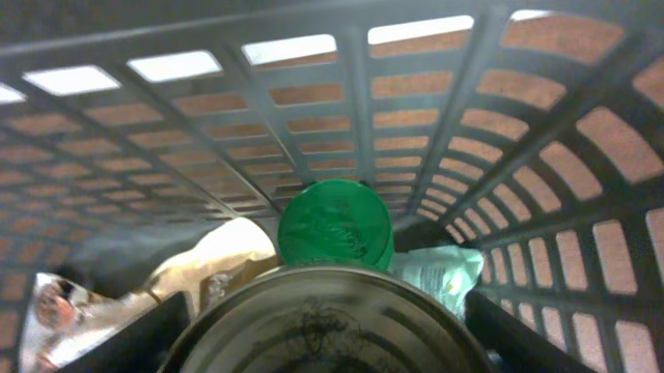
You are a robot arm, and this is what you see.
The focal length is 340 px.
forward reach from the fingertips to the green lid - 9.2 centimetres
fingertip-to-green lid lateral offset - right 0.3 centimetres
